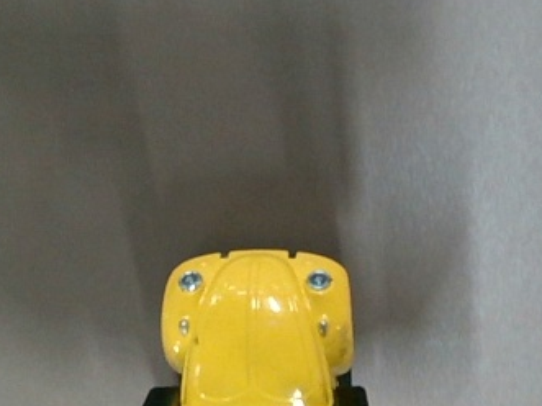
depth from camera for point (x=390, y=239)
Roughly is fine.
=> 16 centimeters from the camera.
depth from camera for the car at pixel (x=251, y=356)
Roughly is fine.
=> 15 centimeters from the camera.
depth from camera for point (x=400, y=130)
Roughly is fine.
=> 16 centimeters from the camera.
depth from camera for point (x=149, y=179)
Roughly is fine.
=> 16 centimeters from the camera.
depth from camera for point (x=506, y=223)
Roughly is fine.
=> 16 centimeters from the camera.
